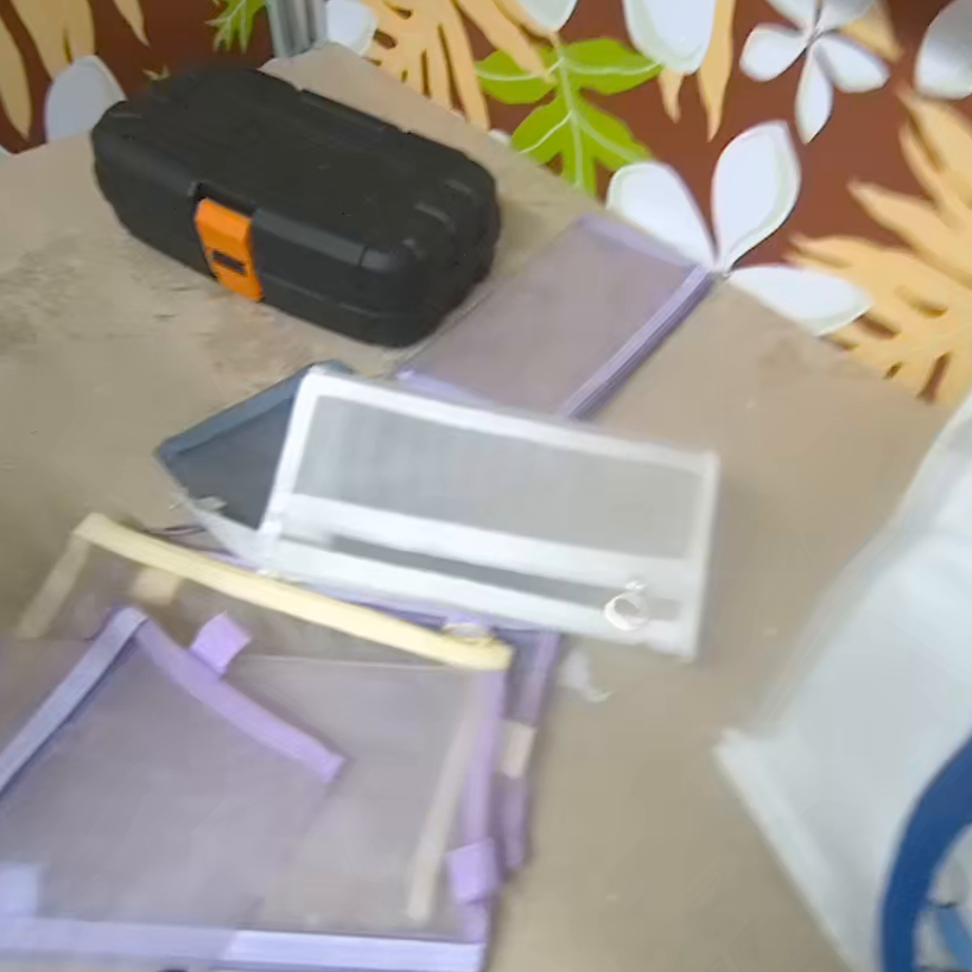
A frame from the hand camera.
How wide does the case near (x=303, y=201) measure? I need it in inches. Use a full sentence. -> The breadth of the case near (x=303, y=201) is about 5.2 inches.
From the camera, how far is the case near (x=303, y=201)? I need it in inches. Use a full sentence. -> The distance from the camera to the case near (x=303, y=201) comes out to 18.2 inches.
